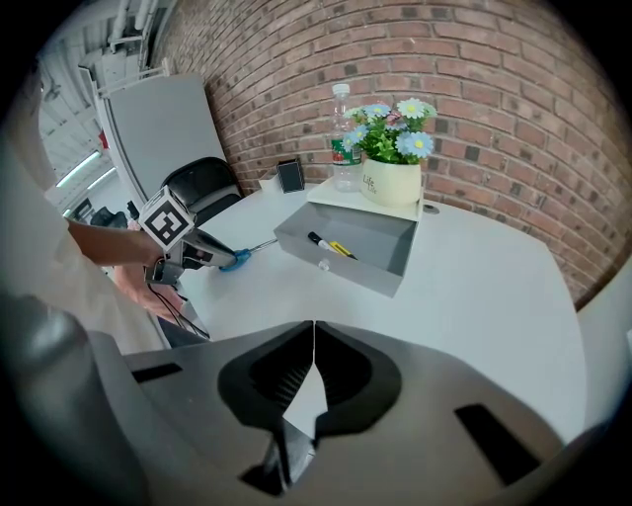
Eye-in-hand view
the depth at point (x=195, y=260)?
22.9 centimeters or so.

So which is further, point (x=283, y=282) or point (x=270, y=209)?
The more distant is point (x=270, y=209).

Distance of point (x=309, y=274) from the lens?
26.6 centimeters or so.

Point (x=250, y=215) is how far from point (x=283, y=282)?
I'd say 33.9 centimeters.

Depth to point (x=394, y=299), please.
Around 20.4 centimeters.

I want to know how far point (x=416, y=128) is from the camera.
I'd estimate 16.0 centimeters.

